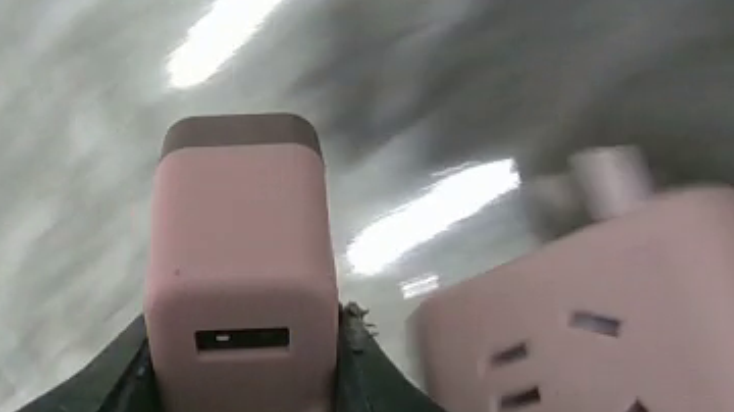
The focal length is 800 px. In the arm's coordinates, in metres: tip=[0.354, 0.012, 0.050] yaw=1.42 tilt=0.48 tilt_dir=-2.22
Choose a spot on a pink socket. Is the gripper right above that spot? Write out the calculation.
Pink socket: at (673, 335)
Spot straight below the gripper: (331, 213)
Offset right in the image: about 0.064 m
Offset up in the image: about 0.036 m (as if seen from straight overhead; perspective puts the point's pixel below the landing spot)
Image right, in the arm's axes = (cos(yaw), sin(yaw)) = (cos(1.42), sin(1.42)) = (0.150, 0.989)
Image up, in the arm's axes = (-sin(yaw), cos(yaw)) = (-0.989, 0.150)
Move = offset right * image right + offset up * image up = 0.064 * (0.150, 0.989) + 0.036 * (-0.989, 0.150) = (-0.026, 0.069) m
Target = tip + move = (0.354, 0.012) + (-0.026, 0.069) = (0.328, 0.081) m
Length of the move = sqrt((-0.026)^2 + 0.069^2) = 0.074 m
Lined up (within 0.02 m)? 0.074 >= 0.02, so no
